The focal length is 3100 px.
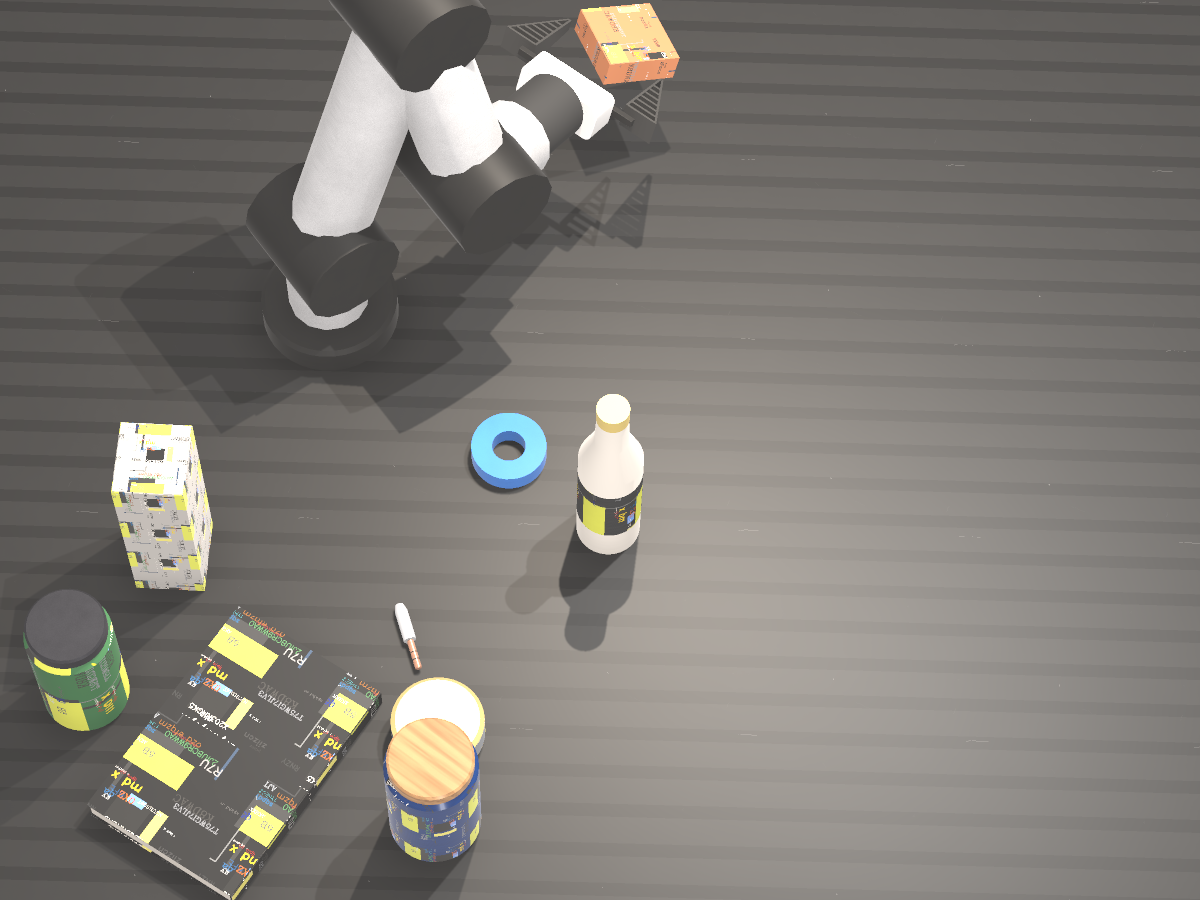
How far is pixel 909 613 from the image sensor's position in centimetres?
288.7

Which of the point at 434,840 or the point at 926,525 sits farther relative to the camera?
the point at 926,525

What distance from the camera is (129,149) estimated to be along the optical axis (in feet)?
10.205

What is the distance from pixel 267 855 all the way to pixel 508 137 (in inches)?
26.77

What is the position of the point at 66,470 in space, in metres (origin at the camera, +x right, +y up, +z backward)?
(-0.506, -0.019, -2.941)

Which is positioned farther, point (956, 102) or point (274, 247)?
point (956, 102)

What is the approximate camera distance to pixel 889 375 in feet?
9.858

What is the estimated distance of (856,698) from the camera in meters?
2.846

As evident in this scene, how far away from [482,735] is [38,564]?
456mm

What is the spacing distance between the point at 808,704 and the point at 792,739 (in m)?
0.038

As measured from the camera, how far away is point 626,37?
2.977m

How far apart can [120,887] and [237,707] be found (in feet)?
0.628

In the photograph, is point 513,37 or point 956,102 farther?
point 956,102

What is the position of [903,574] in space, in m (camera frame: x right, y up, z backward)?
(0.285, -0.117, -2.905)

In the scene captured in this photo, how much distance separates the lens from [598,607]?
9.461 feet

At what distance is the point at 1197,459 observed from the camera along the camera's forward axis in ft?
9.736

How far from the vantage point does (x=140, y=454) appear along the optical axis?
8.950 ft
